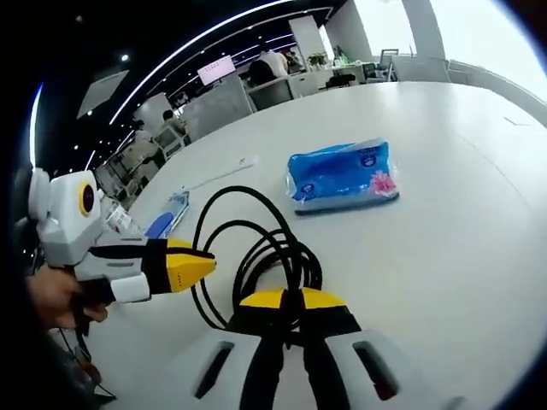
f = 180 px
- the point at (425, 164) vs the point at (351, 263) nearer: point at (351, 263)
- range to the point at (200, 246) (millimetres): 259
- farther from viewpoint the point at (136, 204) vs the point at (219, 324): point at (136, 204)
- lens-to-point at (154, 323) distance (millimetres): 174
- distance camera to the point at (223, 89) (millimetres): 921
